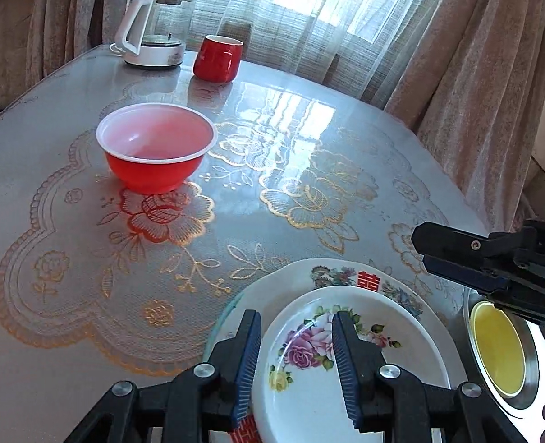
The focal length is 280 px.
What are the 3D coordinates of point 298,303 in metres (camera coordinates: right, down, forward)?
(0.016, 0.052, 0.171)

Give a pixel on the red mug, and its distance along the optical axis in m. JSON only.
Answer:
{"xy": [218, 57], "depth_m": 0.451}

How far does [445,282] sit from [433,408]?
314 millimetres

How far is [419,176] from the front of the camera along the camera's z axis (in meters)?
0.522

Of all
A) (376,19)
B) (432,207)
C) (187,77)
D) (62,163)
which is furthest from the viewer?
(376,19)

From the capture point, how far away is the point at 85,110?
12.29 inches

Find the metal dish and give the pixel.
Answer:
[531,362]

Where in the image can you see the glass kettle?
(153,33)

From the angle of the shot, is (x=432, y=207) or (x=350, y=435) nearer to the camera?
(x=350, y=435)

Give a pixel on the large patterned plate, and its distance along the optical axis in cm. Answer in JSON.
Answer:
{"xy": [369, 285], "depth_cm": 20.9}

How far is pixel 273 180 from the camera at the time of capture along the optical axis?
326 millimetres

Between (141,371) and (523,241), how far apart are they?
8.47 inches

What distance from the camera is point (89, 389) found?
0.120 metres

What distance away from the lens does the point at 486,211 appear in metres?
1.092

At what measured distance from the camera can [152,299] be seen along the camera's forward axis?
180 millimetres

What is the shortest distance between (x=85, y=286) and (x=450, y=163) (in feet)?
3.662

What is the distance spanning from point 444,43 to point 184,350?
1.142 metres

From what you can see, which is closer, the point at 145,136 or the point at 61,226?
the point at 61,226

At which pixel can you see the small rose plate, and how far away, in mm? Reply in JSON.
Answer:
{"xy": [309, 416], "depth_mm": 139}

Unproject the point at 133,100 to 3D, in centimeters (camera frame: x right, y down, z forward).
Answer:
(-21.9, -19.1, 36.4)

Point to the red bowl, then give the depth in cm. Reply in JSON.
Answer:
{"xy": [155, 145], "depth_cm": 27.9}

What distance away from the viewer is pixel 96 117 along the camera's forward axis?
0.307 m

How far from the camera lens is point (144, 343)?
156mm
